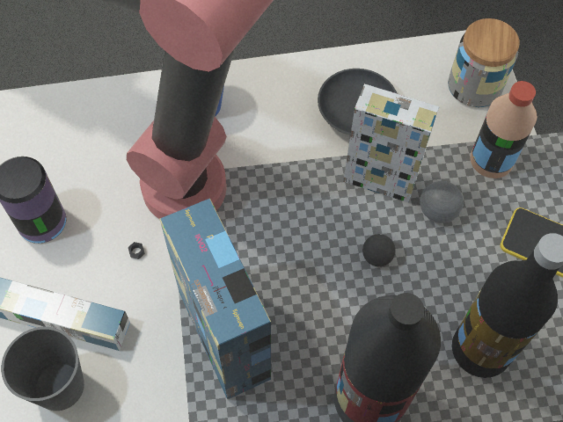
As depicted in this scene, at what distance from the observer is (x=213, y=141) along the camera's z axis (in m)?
1.029

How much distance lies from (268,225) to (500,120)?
33.2 cm

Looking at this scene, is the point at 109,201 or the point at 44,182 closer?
the point at 44,182

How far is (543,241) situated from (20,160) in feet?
2.046

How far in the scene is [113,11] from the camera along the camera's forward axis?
2174 mm

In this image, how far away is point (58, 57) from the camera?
2.103 meters

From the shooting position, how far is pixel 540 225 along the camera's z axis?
111.0 centimetres

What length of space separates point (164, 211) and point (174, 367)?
0.205 meters

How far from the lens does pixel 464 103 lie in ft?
3.942

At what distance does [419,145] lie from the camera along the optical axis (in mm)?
1006

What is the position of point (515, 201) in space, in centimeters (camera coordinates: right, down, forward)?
(32.3, -1.3, 113.6)

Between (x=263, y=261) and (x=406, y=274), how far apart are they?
0.189 m

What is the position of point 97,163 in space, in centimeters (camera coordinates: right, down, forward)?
(-25.9, -6.7, 115.8)

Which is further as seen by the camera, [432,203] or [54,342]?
[432,203]

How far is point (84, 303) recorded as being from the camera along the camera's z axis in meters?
1.016

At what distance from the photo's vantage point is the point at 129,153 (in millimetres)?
1011

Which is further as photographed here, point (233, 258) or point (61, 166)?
point (61, 166)
